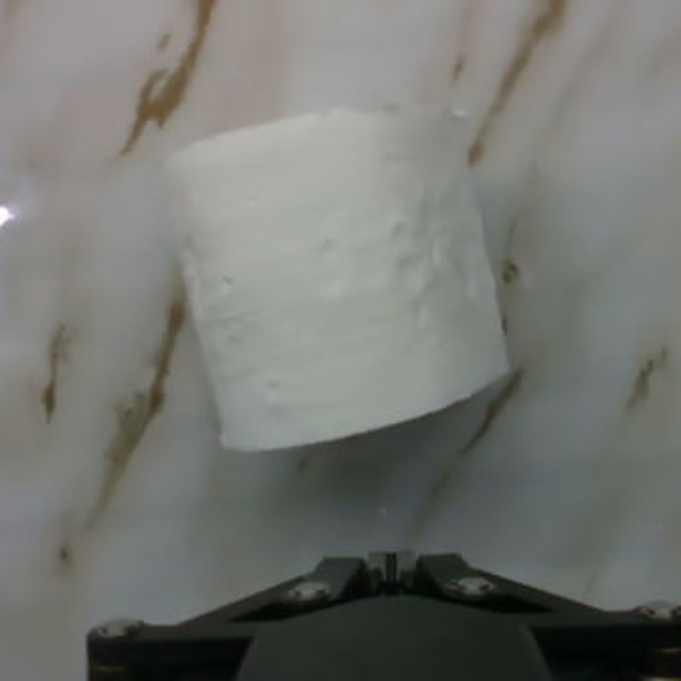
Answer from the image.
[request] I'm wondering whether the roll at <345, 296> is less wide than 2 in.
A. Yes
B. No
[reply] B
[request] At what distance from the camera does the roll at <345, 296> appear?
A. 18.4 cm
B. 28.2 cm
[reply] B
